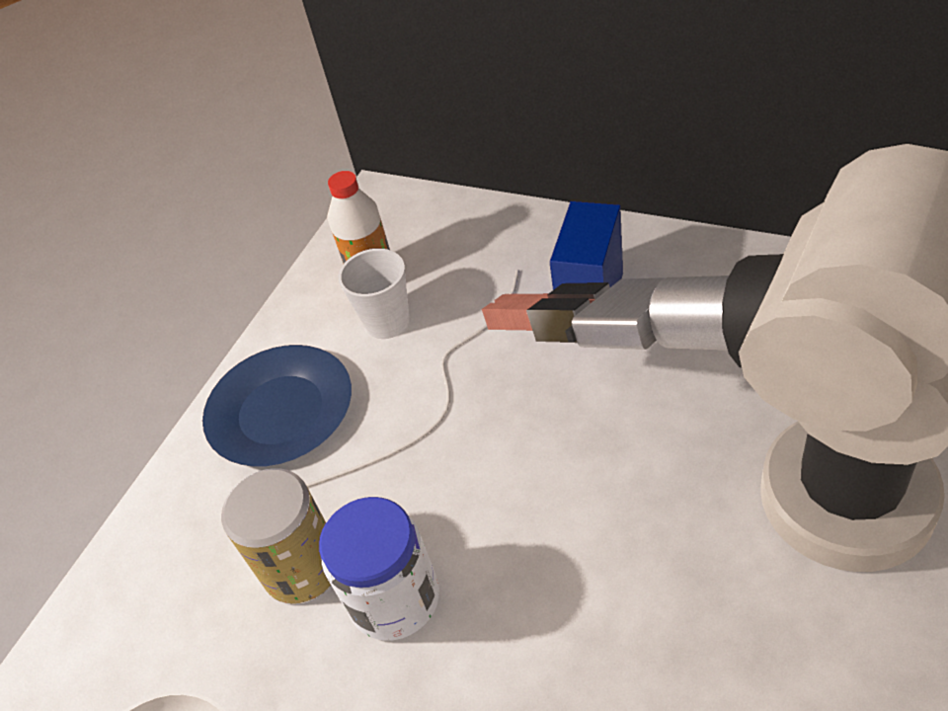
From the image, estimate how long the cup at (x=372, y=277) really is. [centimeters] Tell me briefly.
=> Approximately 9.6 cm.
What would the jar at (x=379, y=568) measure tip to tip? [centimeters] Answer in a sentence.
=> I'd say 12.5 cm.
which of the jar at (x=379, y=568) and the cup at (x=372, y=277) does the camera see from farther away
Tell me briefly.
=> Probably the cup.
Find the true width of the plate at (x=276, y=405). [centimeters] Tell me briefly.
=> Probably around 15.6 cm.
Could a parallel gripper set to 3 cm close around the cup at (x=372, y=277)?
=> No.
